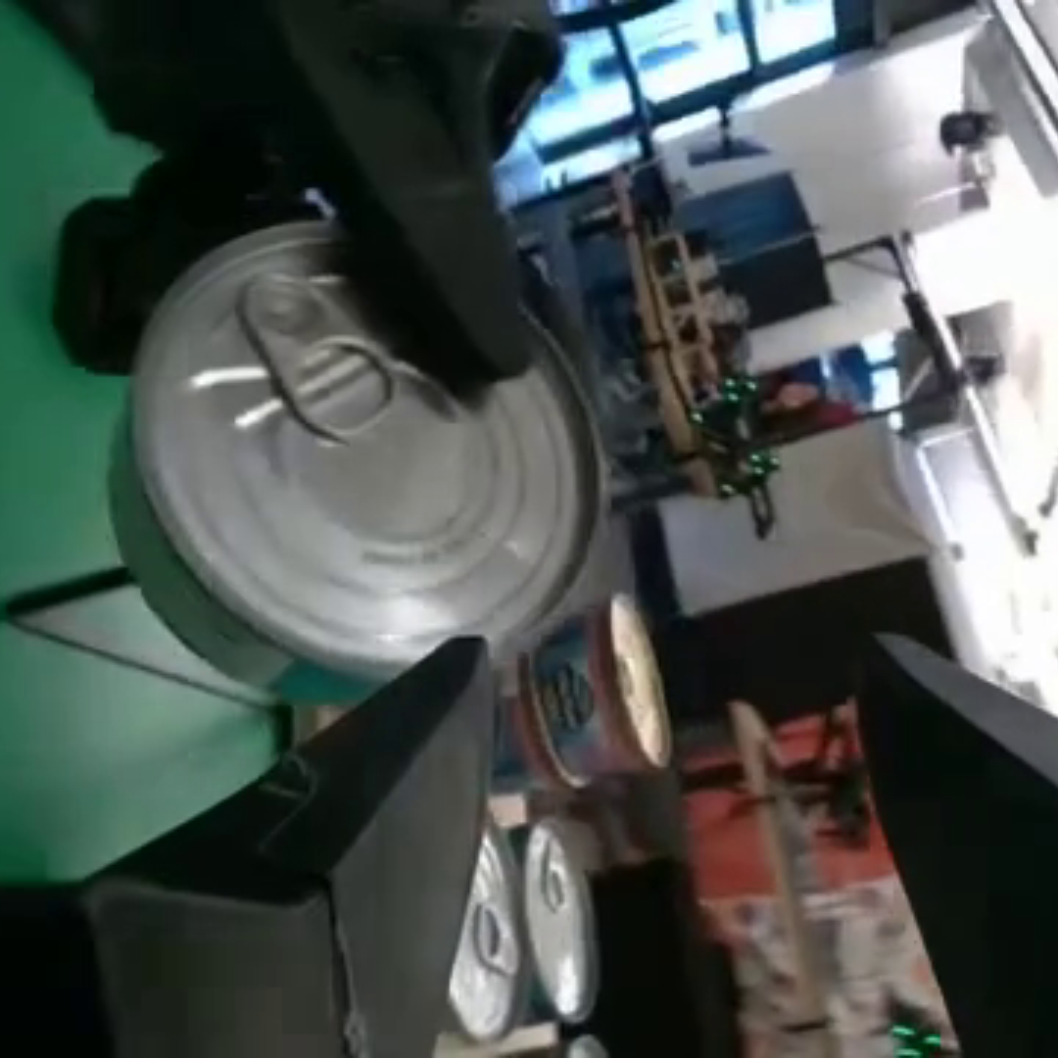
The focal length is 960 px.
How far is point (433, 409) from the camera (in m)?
0.175
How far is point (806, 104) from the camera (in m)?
4.697
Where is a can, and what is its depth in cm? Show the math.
Location: (360, 512)
Endpoints: (134, 382), (572, 584)
Apparent size = sqrt((572 - 134)^2 + (584 - 382)^2) = 482 px
Real size: about 8.0 cm
Distance = focal length * real size / apparent size = 960 * 8.0 / 482 = 15.9 cm
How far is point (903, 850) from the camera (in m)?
0.094
